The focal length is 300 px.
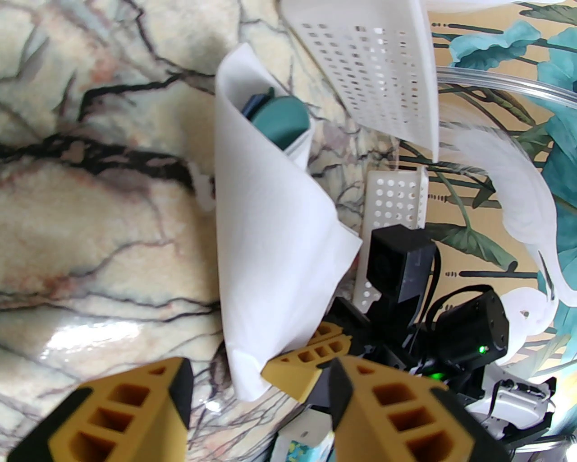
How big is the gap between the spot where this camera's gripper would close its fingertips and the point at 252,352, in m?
0.083

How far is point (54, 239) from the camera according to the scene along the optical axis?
0.293 feet

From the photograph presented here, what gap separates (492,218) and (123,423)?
2.639 feet

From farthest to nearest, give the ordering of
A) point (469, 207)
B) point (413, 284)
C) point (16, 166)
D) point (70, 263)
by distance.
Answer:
1. point (469, 207)
2. point (413, 284)
3. point (70, 263)
4. point (16, 166)

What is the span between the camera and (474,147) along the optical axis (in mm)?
607

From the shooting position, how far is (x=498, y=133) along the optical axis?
0.564 meters

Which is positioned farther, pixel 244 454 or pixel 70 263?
pixel 244 454

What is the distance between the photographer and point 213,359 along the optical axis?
176 mm

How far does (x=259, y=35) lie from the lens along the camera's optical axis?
0.560 feet

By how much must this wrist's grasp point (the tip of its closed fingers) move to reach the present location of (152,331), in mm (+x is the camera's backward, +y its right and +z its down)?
(-41, -48, 8)

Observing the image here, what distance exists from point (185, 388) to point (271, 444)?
289 mm

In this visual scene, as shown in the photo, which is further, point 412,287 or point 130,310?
point 412,287

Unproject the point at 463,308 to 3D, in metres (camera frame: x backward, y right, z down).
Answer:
(-0.205, 0.174, 0.074)

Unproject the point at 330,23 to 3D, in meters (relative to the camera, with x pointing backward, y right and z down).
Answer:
(-0.159, 0.044, -0.129)

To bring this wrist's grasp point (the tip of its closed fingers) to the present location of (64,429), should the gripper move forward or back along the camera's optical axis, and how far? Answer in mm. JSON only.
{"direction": "back", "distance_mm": 50}

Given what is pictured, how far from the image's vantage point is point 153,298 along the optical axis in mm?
132

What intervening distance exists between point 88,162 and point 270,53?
14.5 centimetres

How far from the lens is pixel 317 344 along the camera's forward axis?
19.6cm

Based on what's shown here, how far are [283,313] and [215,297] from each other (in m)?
0.041

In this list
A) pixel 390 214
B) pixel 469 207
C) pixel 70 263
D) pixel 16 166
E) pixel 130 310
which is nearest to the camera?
pixel 16 166

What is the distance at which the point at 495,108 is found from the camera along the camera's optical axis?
56.6 cm

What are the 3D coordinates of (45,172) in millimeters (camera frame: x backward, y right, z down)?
(-83, -76, -17)

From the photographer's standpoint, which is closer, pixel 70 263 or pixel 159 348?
pixel 70 263

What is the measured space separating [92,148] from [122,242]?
0.134 feet

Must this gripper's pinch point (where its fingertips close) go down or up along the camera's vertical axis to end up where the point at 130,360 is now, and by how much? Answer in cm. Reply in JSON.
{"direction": "down", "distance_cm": 2.1}

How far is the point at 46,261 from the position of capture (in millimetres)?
87

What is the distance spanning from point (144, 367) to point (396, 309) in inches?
7.33
